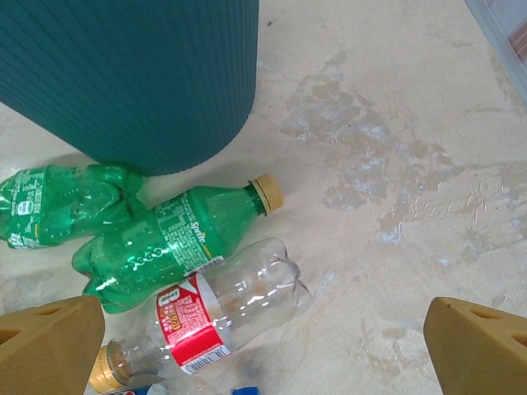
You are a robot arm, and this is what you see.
**Question:** Quick one: depth of the green bottle at column 184, row 236, in metres?
**Answer:** 0.225

**Question:** Determine whether the gripper is lined up with the green bottle at column 184, row 236 to a tolerance of 0.044 m. (Y/N)
**Answer:** N

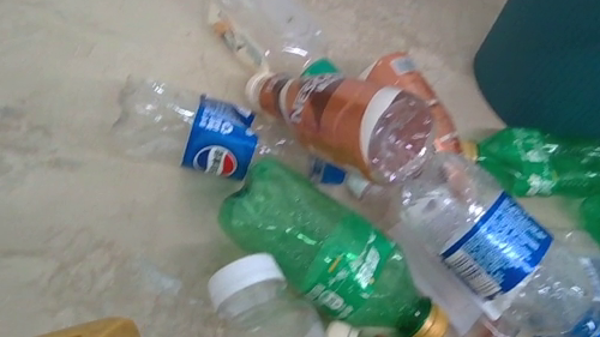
**Question:** Quick one: depth of the green bottle at column 339, row 262, in metres?
**Answer:** 0.269

